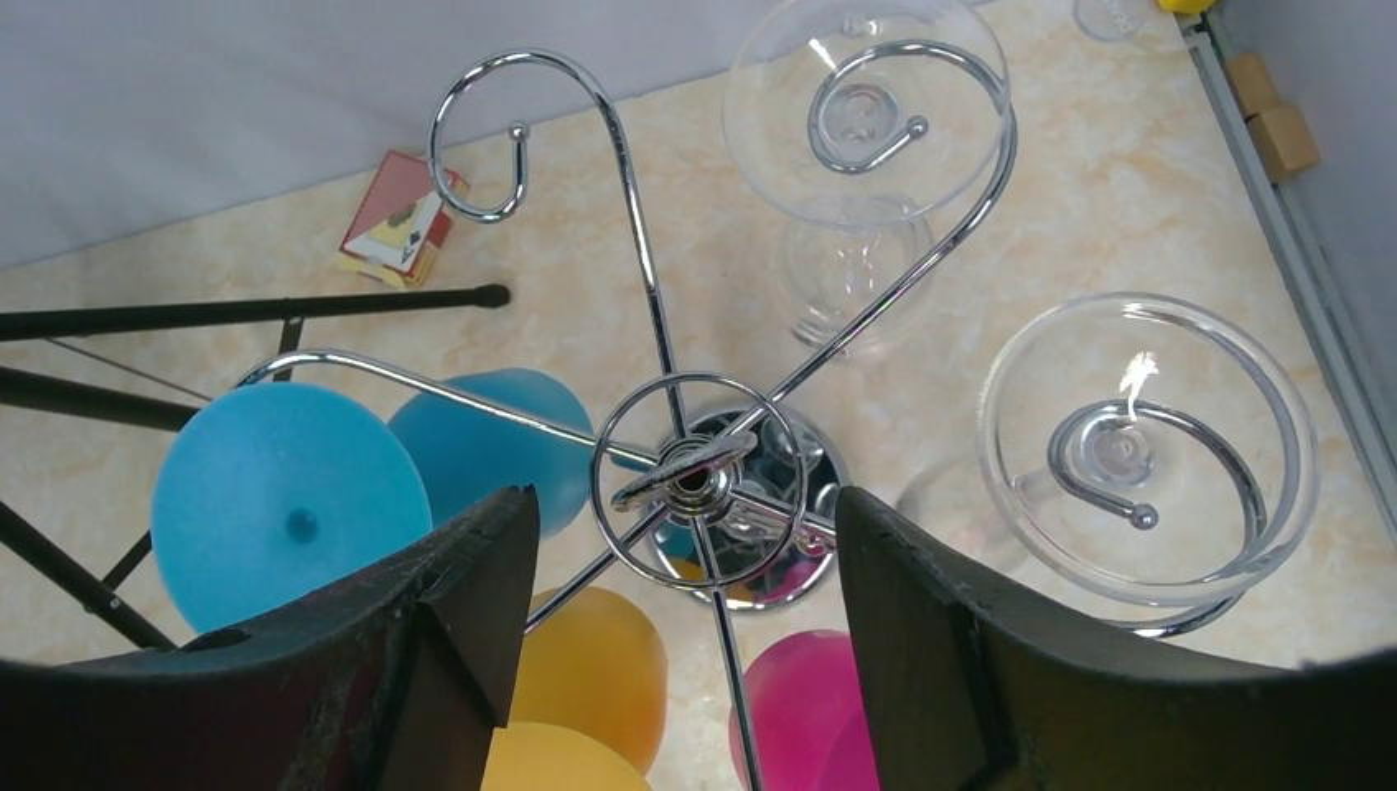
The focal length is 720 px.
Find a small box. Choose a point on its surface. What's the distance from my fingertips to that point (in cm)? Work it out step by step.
Where the fingertips would meet: pixel (679, 499), depth ≈ 14.9 cm
Small box: pixel (1282, 140), depth ≈ 52.7 cm
Forward = object depth − fingertip depth = 52.7 − 14.9 = 37.8 cm
Right of the fingertips ≈ 44.1 cm
Down from the fingertips ≈ -21.5 cm
Straight-line distance = √(forward² + right² + down²) = √(37.8² + 44.1² + (-21.5)²) = 61.9 cm
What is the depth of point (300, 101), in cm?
49.6
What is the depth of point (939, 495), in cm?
48.9
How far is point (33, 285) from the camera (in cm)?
59.1
